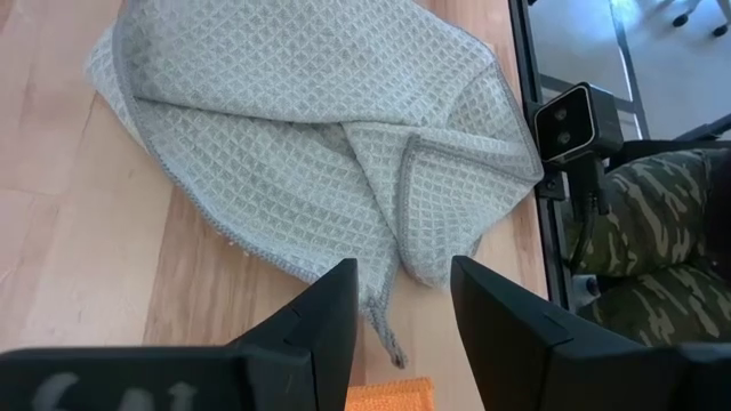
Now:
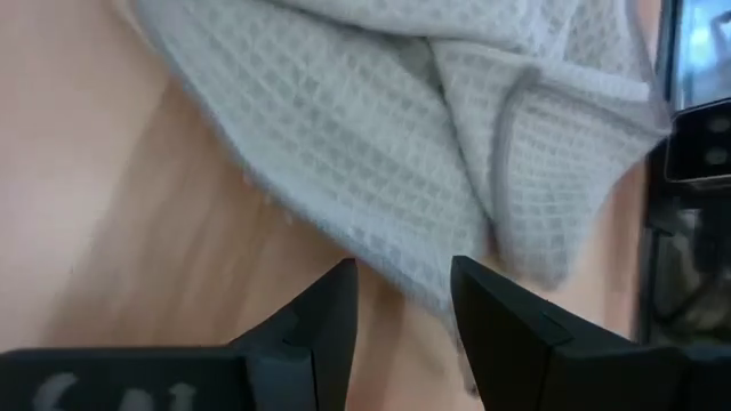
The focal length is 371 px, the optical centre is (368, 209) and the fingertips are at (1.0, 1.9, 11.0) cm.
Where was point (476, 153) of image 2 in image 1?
[382, 195]
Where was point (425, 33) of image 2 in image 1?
[336, 120]
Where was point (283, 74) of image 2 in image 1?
[242, 162]
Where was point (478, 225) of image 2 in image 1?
[392, 246]
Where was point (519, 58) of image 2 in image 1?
[402, 128]
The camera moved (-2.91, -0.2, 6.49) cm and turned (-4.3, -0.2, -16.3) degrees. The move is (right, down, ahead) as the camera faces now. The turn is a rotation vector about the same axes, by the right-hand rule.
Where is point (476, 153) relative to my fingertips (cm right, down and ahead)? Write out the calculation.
Same point in image 1: (382, 195)
Lens distortion: small
Corrected for the turn = (382, 195) rotated by (4.3, 0.2, 16.3) degrees = (391, 172)
Disparity in x = 391 - 476 = -85 px
Pixels from centre = 391 - 368 = 23 px
Depth = (focal length * move right - pixels from centre * move ahead) / disparity = (371 * (-2.91) - 23 * 6.49) / (-85) = (-1079.61 - 149.27) / (-85) = -1228.88 / (-85) = 14.5 cm
Right of the camera = (x - centre x) * depth / focal length = (476 - 368) * 14.5 / 371 = 4.2 cm
Down from the camera = (y - centre y) * depth / focal length = (153 - 209) * 14.5 / 371 = -2.2 cm
From the fingertips = (right, down, depth) - fingertips = (4.2, -2.2, 14.5) - (1.0, 1.9, 11.0) = (3.2, -4.1, 3.5) cm
Between the fingers? no
